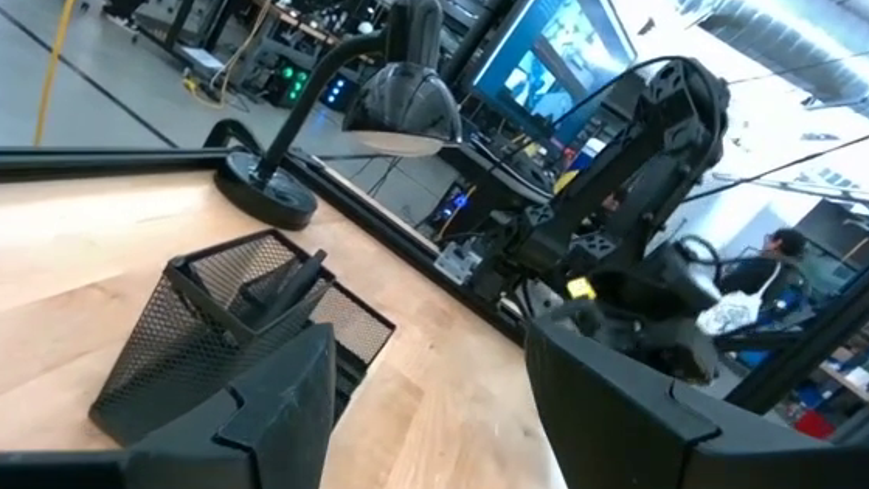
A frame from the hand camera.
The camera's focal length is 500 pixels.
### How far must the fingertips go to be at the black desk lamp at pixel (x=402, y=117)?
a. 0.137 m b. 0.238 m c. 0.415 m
c. 0.415 m

